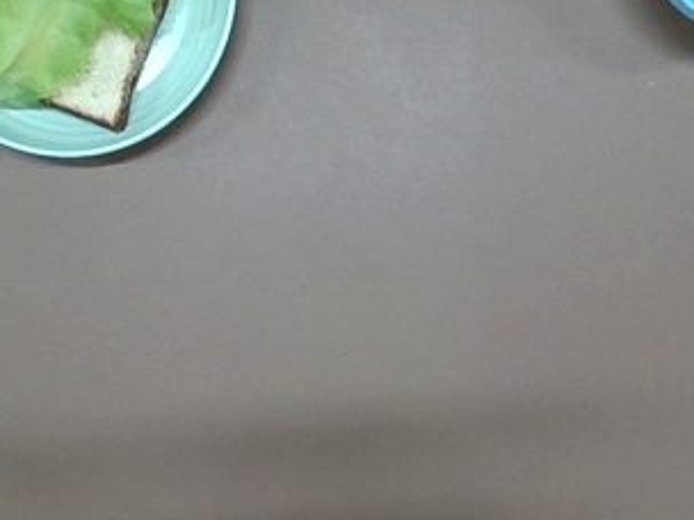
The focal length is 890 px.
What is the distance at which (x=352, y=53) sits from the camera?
548 mm

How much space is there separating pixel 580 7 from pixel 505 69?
57 mm

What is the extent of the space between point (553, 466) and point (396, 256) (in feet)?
0.552

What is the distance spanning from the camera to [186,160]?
55.1cm

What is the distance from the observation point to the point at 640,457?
1.819 ft

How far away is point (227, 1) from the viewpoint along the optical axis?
53.6cm

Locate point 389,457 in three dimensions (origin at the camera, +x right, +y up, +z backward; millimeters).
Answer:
(27, -127, -556)

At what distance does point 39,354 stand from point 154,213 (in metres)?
0.116

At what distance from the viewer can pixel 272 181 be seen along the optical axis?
21.69 inches

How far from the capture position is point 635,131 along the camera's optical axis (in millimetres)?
548

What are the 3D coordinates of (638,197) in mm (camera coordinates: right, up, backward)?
(179, 37, -549)

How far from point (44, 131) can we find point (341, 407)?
0.805 feet

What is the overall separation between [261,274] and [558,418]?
0.208 metres

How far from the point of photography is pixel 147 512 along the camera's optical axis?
1.832 feet

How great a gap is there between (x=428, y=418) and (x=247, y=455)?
117 millimetres

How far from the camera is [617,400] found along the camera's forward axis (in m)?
0.553

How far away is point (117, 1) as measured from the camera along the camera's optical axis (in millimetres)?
520

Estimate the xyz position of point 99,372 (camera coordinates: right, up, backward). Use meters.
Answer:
(-0.156, -0.072, -0.556)
